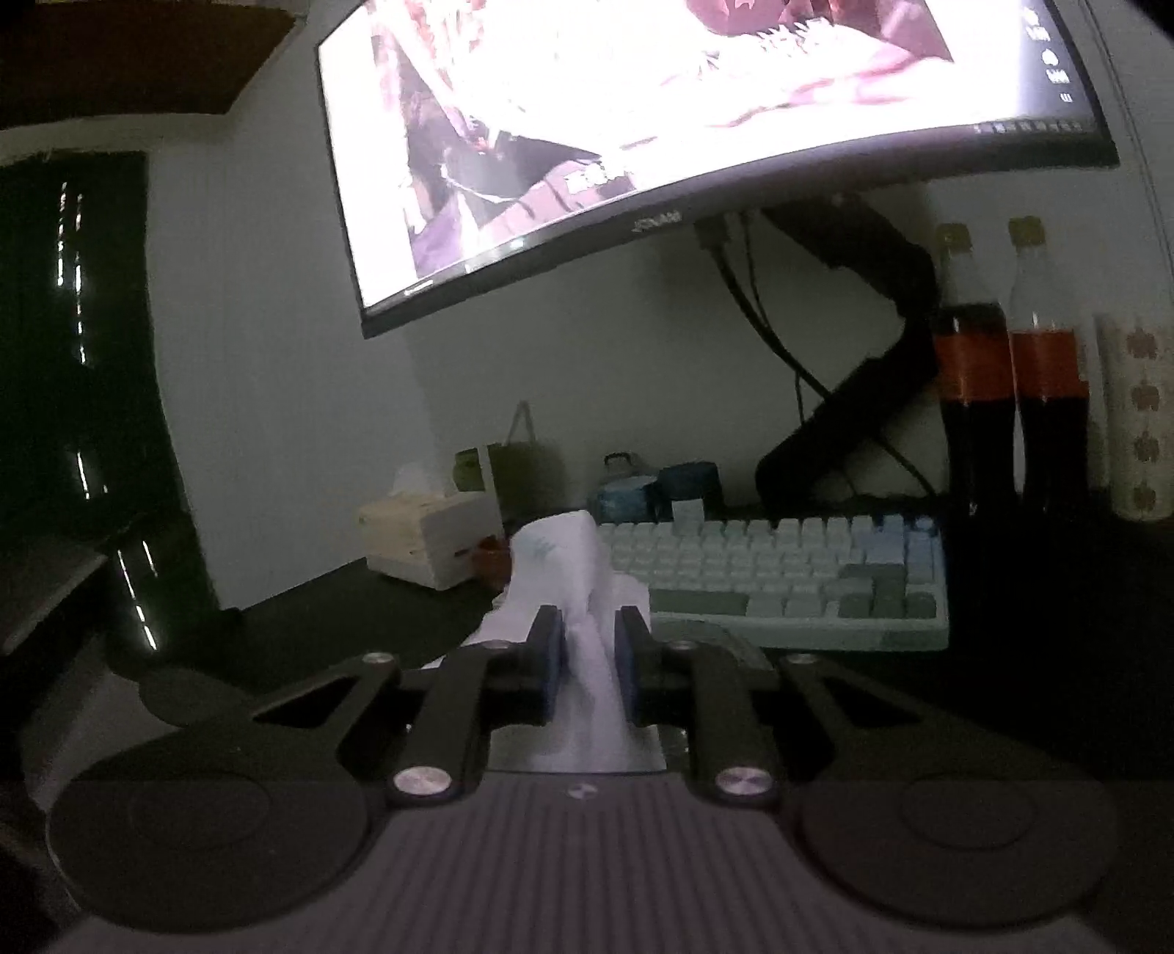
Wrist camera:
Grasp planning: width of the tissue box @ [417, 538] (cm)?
8.8 cm
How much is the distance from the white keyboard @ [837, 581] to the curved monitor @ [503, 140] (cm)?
37.7 cm
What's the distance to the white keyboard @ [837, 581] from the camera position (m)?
0.302 m
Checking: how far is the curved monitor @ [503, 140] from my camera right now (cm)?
34.0 cm
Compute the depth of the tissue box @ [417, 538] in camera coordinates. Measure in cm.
48.9 cm
